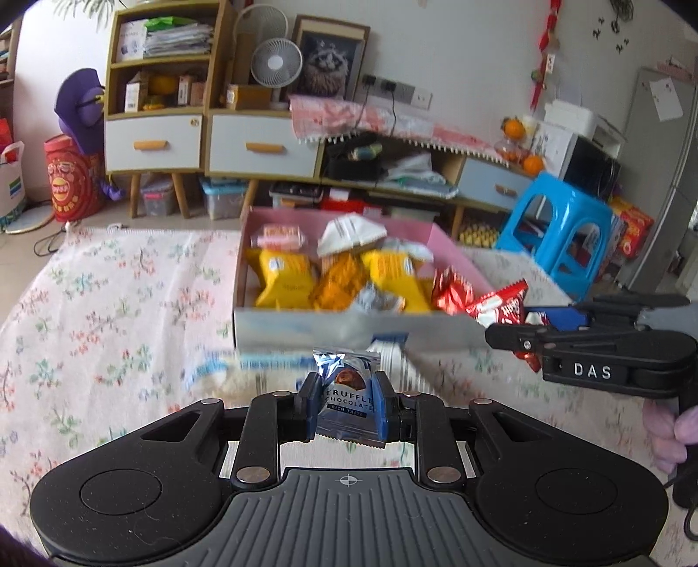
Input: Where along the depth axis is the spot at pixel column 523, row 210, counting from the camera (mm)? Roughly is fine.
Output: 1130 mm
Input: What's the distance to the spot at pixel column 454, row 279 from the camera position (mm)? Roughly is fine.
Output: 299 mm
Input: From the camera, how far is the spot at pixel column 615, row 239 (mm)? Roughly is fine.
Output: 1311 mm
